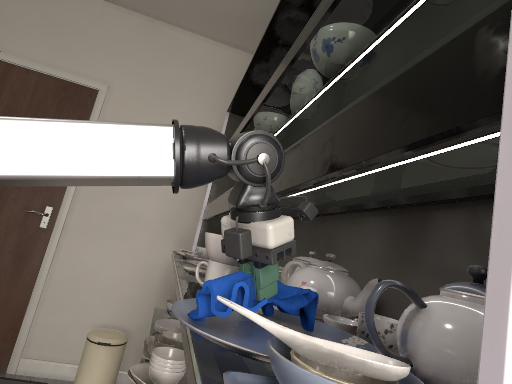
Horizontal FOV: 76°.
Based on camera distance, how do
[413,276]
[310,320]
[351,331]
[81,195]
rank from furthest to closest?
[81,195] > [413,276] > [351,331] > [310,320]

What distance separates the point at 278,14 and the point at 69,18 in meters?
2.004

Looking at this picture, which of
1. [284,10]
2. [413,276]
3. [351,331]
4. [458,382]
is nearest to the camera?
[458,382]

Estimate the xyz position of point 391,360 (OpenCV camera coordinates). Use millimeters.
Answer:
(99, 123, 241)

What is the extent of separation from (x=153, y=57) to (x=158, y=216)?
1.251 metres

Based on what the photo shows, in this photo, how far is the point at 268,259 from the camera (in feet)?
1.356

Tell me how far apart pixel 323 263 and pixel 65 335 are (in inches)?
88.18

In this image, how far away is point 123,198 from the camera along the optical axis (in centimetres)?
241.1

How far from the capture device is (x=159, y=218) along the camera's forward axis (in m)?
2.459

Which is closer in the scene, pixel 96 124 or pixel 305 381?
pixel 305 381

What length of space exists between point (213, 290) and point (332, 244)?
0.837 metres

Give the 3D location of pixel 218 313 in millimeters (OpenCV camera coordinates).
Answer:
(-44, 142, 386)

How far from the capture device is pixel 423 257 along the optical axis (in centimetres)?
73.7

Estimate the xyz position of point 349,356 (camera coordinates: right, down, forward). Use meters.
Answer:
(0.062, 0.109, 0.218)

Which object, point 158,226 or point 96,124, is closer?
point 96,124

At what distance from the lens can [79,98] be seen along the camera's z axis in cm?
241.7

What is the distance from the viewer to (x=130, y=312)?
2.333 meters

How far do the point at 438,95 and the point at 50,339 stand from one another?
8.742ft

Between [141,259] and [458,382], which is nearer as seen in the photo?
[458,382]

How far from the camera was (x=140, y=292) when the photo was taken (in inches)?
93.13

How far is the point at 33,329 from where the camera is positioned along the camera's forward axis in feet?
7.129

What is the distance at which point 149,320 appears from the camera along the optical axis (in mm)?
2359

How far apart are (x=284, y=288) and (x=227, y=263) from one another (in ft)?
0.453
